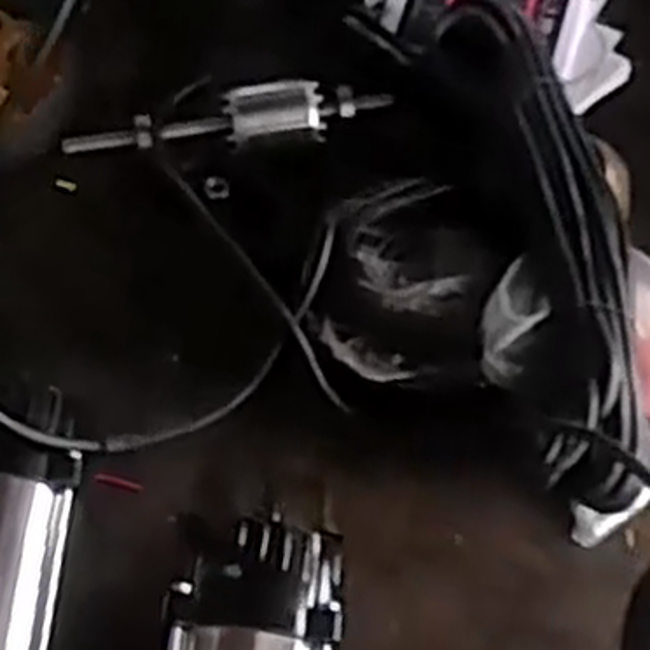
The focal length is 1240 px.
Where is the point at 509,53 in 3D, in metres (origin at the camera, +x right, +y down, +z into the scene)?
(0.112, -0.165, 0.765)

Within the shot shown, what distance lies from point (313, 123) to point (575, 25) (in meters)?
0.195

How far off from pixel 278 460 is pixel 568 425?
0.547 feet

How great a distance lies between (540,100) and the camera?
74.7cm

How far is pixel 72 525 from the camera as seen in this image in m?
0.629

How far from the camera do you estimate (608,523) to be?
706 mm

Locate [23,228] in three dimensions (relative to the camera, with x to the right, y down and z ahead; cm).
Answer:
(-19.4, -6.2, 80.0)

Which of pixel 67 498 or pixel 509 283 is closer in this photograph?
pixel 67 498

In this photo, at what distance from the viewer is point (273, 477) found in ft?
2.327

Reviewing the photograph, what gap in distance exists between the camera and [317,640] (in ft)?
1.929

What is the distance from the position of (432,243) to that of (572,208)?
0.283ft

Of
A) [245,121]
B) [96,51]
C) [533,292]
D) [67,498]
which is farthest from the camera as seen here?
[96,51]

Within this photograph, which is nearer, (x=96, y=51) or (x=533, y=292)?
(x=533, y=292)

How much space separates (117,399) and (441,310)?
200 mm

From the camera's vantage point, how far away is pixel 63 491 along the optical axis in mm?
636

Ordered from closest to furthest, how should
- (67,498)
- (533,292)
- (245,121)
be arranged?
1. (67,498)
2. (533,292)
3. (245,121)

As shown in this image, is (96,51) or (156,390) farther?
(96,51)

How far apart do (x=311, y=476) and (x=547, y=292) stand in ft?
0.555

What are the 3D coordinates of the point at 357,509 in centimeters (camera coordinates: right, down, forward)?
(1.9, 10.6, 70.7)

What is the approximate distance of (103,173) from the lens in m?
0.811

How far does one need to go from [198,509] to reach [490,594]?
175 mm

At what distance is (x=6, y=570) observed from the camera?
0.621m

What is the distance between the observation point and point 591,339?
673mm
